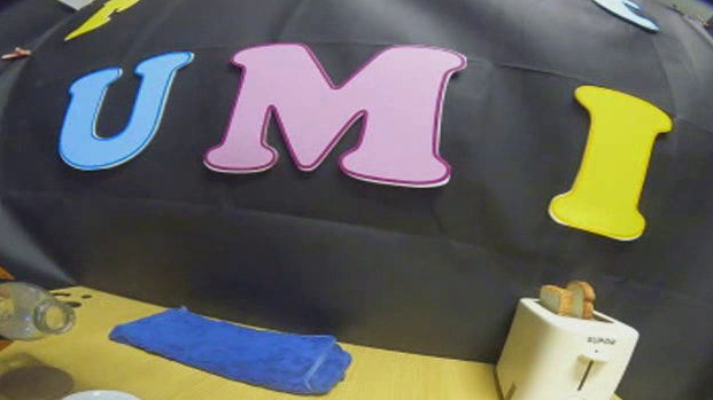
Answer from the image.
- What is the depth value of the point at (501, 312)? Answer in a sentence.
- The range from the camera to the point at (501, 312) is 0.466m.
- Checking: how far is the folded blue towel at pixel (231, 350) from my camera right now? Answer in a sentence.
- The folded blue towel at pixel (231, 350) has a depth from the camera of 0.402m.
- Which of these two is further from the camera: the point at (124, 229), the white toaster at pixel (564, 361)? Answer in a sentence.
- Looking at the point at (124, 229) and the white toaster at pixel (564, 361), the one further back is the point at (124, 229).
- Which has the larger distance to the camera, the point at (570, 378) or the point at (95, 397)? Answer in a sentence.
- Between the point at (570, 378) and the point at (95, 397), the greater distance from the camera belongs to the point at (570, 378).
